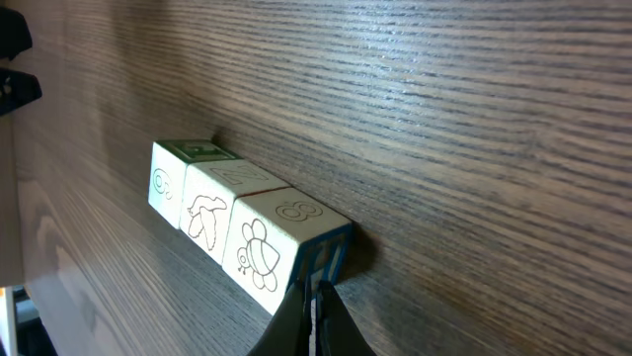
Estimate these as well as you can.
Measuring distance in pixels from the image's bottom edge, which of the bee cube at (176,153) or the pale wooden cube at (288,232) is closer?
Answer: The pale wooden cube
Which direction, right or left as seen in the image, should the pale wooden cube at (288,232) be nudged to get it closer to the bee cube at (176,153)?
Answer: Left
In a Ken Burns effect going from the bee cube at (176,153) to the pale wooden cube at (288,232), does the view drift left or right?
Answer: Right
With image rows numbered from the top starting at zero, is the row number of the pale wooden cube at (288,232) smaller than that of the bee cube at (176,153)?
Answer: No
